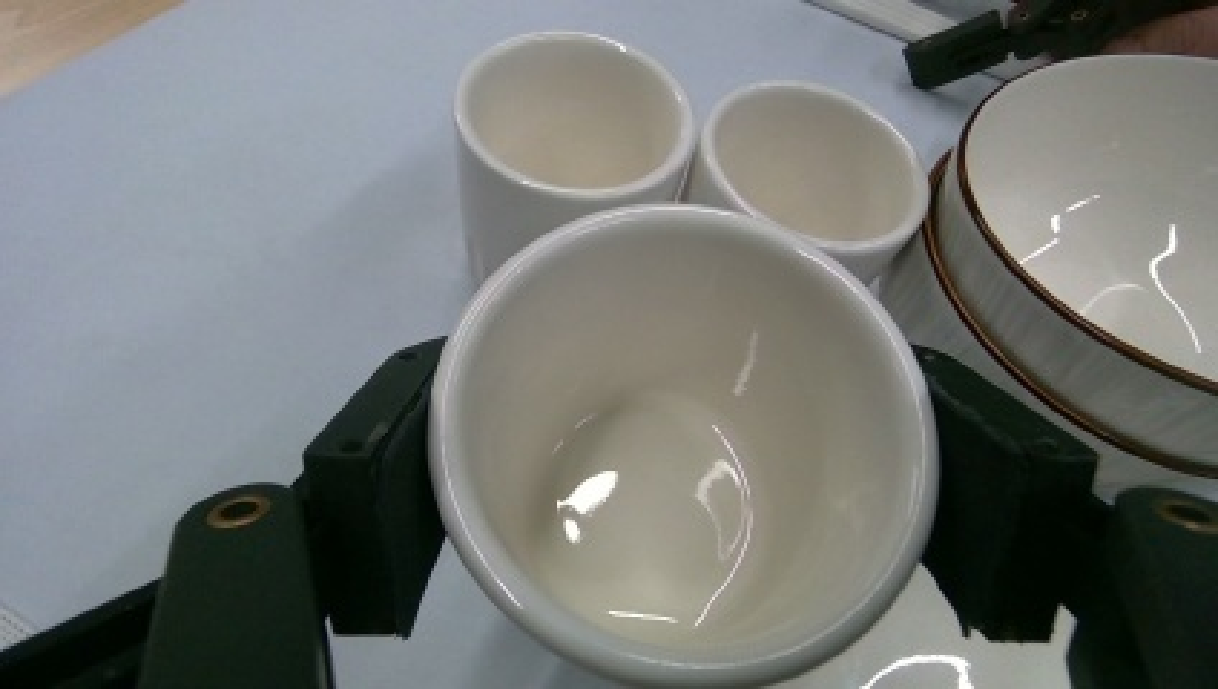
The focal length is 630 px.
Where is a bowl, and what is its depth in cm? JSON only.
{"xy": [682, 437], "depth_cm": 12.1}
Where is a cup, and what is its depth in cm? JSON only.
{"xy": [575, 133], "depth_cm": 19.6}
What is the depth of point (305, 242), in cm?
21.1
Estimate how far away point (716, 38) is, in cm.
30.2
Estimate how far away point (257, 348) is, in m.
0.19
